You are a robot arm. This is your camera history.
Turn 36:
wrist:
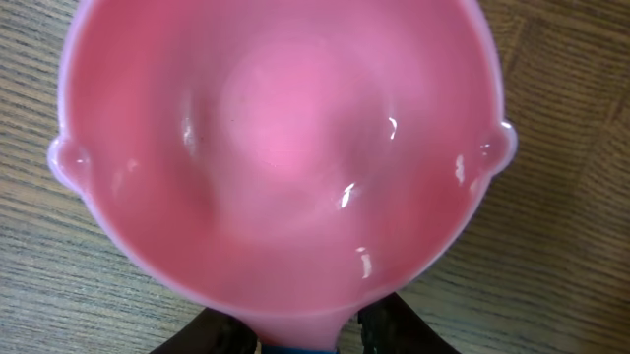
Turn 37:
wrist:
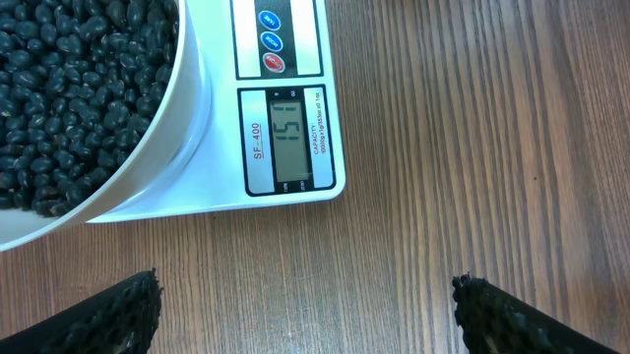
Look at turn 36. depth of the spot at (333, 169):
89 mm
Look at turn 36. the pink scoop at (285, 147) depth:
88 mm
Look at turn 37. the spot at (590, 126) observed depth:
225 mm
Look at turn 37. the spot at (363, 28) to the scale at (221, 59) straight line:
103 mm
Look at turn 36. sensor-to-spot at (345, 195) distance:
90 mm
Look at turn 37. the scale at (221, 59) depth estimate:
200 mm
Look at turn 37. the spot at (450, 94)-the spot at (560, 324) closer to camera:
the spot at (560, 324)
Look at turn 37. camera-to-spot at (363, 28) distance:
228 mm
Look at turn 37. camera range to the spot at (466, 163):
221 mm
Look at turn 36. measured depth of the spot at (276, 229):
88 mm
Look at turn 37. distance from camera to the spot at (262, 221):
214 mm
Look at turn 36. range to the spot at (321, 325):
74 mm
